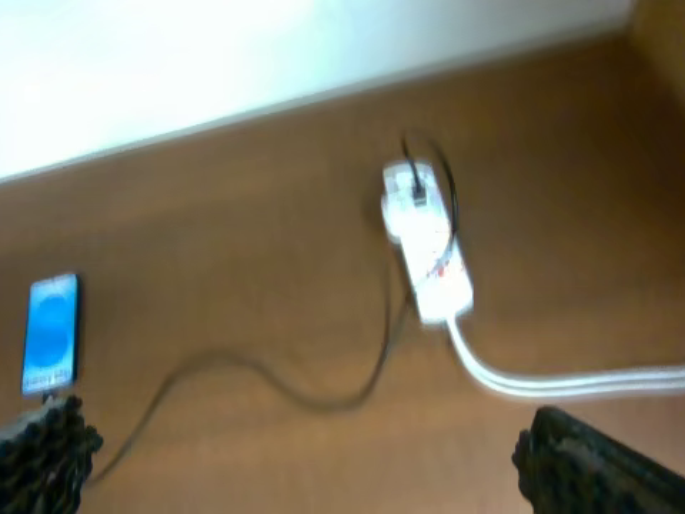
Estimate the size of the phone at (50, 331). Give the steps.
Real size: about 16.2 cm
Opposite edges: (48, 390), (53, 277)
Size in pixels = sqrt((53 - 48)^2 + (390 - 277)^2) = 113 px
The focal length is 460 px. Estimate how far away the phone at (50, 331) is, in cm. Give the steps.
Depth = focal length * real size / size in pixels = 460 * 16.2 / 113 = 65.9 cm
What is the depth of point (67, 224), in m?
0.718
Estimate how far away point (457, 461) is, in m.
0.483
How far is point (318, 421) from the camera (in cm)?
52.5
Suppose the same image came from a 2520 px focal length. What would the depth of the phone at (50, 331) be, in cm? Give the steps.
Depth = focal length * real size / size in pixels = 2520 * 16.2 / 113 = 361.3 cm
